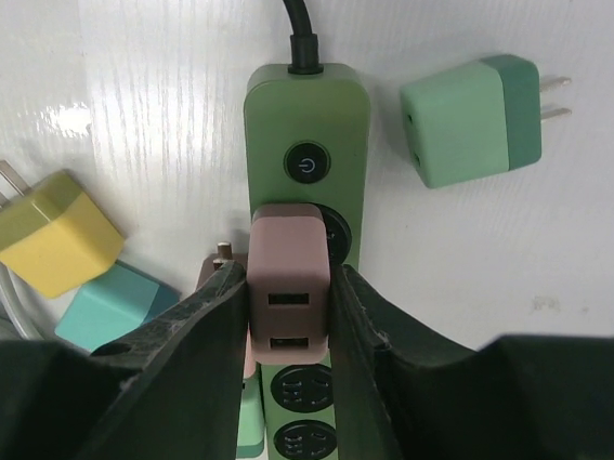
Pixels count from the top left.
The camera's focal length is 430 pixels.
Q: depth from camera for pixel <403, 342>
Roughly is fine.
A: 8 centimetres
Q: depth from camera for pixel <292, 323>
Roughly is fine.
A: 14 centimetres
Q: depth from camera for pixel <362, 79>
Roughly is fine.
A: 17 centimetres
Q: depth from camera for pixel <573, 21>
Roughly is fine.
A: 16 centimetres
Q: depth from camera for pixel <371, 125>
Roughly is fine.
A: 18 centimetres
